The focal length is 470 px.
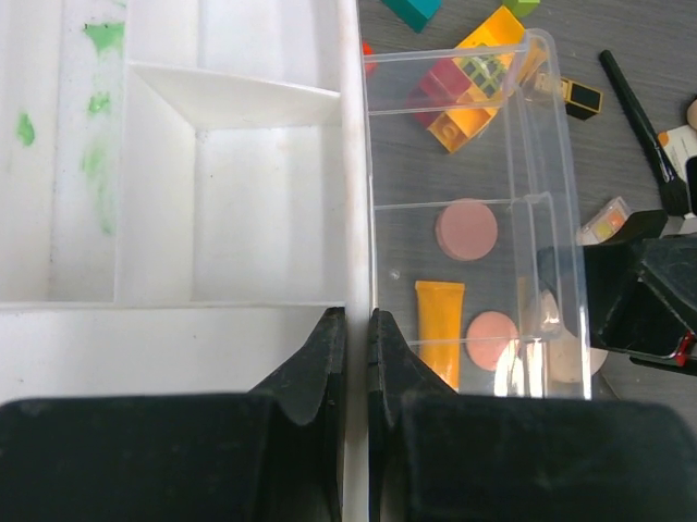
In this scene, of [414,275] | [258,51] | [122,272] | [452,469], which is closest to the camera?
[452,469]

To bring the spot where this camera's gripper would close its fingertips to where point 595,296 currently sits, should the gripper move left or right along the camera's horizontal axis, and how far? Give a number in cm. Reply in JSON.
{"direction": "right", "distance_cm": 14.1}

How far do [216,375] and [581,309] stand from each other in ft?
0.625

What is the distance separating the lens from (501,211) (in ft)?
1.429

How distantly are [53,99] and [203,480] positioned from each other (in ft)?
0.786

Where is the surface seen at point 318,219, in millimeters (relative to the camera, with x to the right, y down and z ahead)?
(-13, -18, 206)

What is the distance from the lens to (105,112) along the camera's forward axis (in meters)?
0.212

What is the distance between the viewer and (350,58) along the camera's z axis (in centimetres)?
14.7

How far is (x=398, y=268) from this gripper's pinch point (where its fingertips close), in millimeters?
267

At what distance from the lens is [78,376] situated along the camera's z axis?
19.0 centimetres

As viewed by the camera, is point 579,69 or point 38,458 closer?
point 38,458

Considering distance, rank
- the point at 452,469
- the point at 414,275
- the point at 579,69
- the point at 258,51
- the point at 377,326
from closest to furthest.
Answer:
1. the point at 452,469
2. the point at 377,326
3. the point at 258,51
4. the point at 414,275
5. the point at 579,69

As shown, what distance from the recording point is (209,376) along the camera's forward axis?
0.188 metres

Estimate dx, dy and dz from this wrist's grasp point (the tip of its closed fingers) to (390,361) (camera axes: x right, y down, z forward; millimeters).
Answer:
(7, 2, -52)

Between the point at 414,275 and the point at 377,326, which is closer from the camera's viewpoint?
the point at 377,326

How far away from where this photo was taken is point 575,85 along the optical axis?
44.9cm

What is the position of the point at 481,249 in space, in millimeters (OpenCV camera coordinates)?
(119, -10, 415)

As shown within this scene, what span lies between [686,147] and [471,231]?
28.7 centimetres

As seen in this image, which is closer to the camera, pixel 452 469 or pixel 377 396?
pixel 452 469

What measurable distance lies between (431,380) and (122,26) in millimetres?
216

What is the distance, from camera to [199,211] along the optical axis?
0.214 metres

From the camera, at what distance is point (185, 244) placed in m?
0.210

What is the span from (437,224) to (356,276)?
0.955ft

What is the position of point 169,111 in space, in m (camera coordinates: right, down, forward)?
(-0.078, -0.066, 0.208)

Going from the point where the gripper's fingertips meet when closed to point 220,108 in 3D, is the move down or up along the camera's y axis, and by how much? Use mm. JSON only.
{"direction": "up", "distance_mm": 85}

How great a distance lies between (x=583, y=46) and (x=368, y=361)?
51.6 cm

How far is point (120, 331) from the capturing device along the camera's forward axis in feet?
0.627
